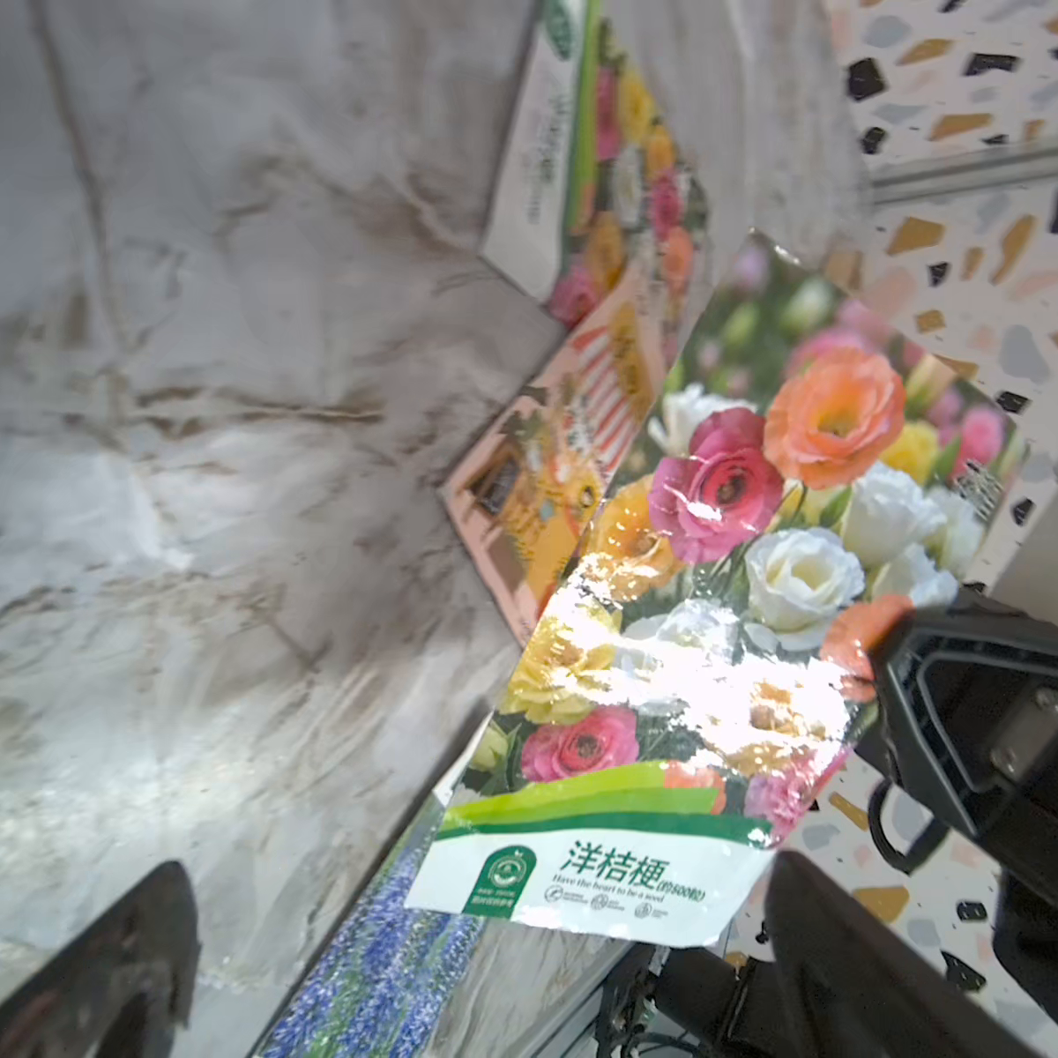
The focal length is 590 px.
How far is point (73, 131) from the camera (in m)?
0.123
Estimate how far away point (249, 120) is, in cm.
14.8
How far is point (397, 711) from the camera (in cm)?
22.5
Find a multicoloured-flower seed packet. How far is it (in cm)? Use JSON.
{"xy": [820, 465], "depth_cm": 14.4}
